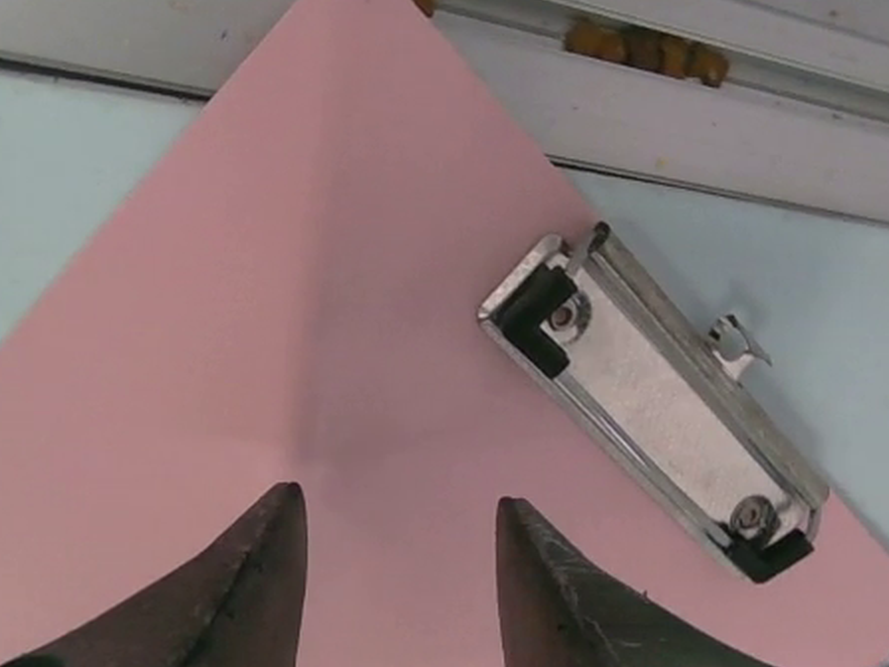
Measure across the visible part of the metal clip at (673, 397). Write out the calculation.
True span ≈ 3.7 cm
Opposite edges: (615, 457), (742, 328)
Span in the image = √((742 − 615)² + (457 − 328)²) = 181 px
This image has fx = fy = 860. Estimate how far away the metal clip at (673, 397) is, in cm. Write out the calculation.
Distance = focal length × true span / span in the image = 860 × 3.7 / 181 = 17.6 cm
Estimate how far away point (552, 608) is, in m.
0.094
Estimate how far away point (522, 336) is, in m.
0.159
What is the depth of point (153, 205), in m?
0.138
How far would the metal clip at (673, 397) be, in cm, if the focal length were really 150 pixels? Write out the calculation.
Distance = focal length × true span / span in the image = 150 × 3.7 / 181 = 3.1 cm
